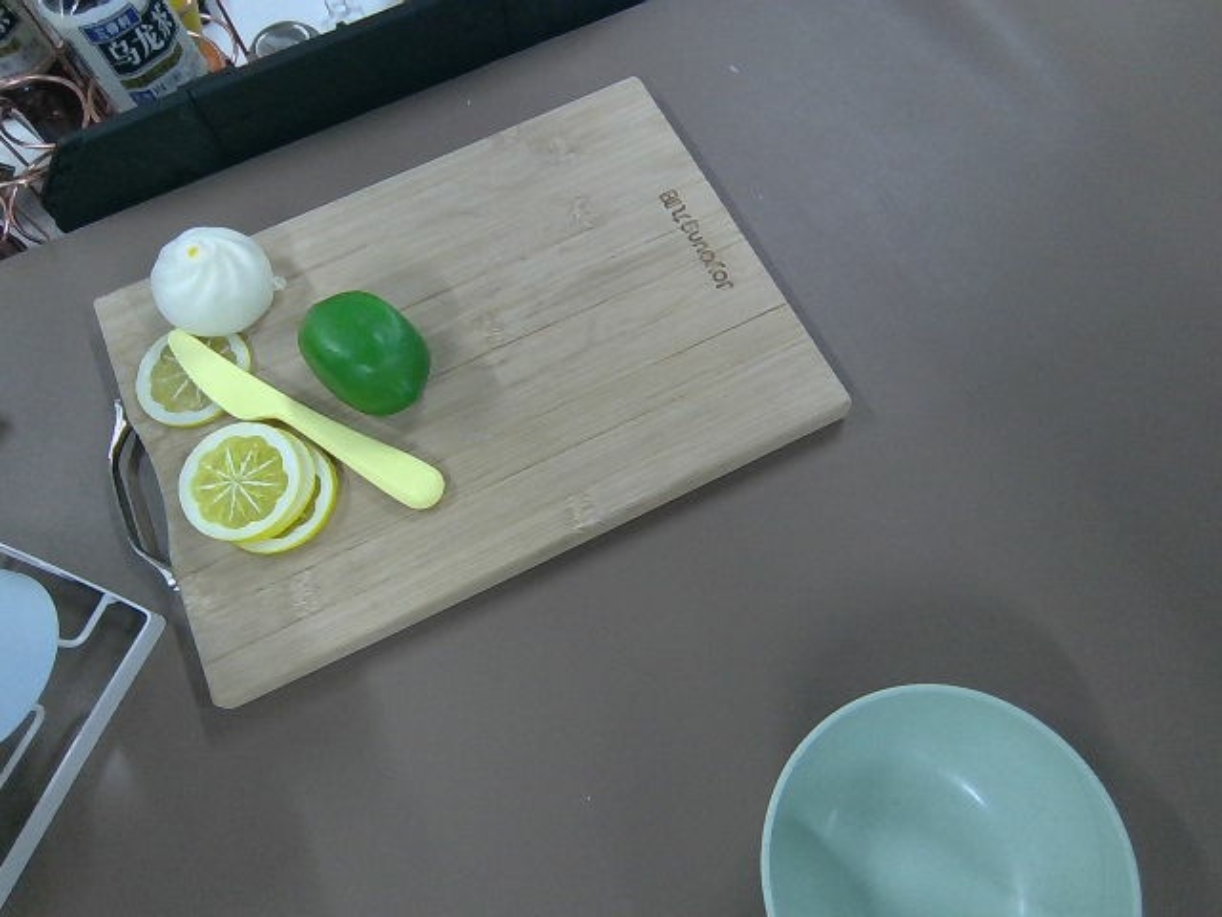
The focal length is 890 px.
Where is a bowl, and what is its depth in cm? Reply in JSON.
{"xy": [930, 801], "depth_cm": 38.0}
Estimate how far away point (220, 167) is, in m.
0.525
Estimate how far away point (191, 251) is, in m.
0.442
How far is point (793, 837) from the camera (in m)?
0.361
